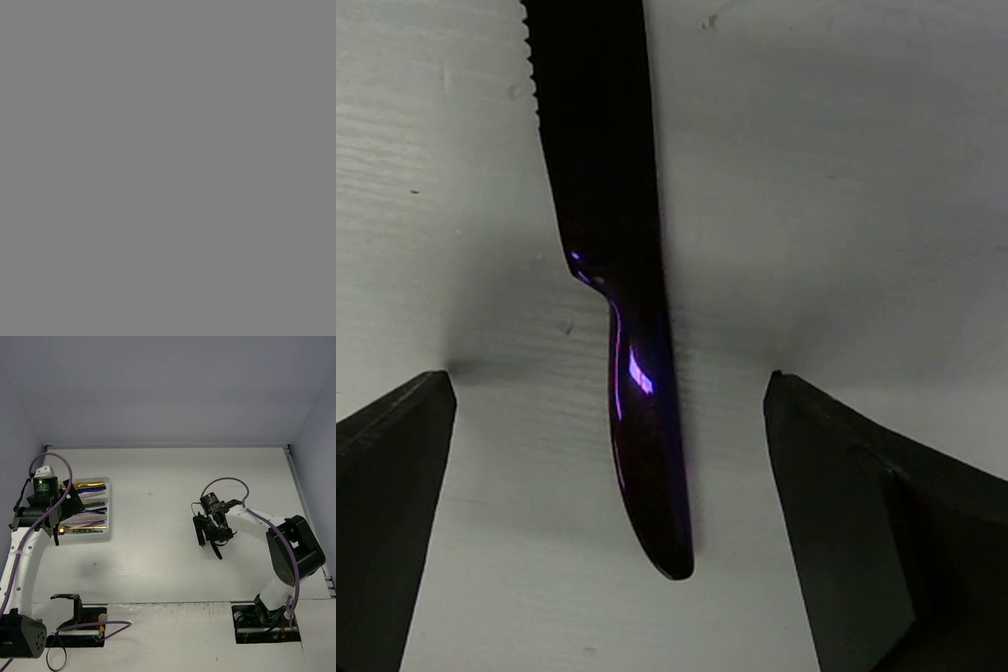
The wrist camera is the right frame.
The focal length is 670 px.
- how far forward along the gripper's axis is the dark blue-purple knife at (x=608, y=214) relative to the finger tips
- About 0.012 m.
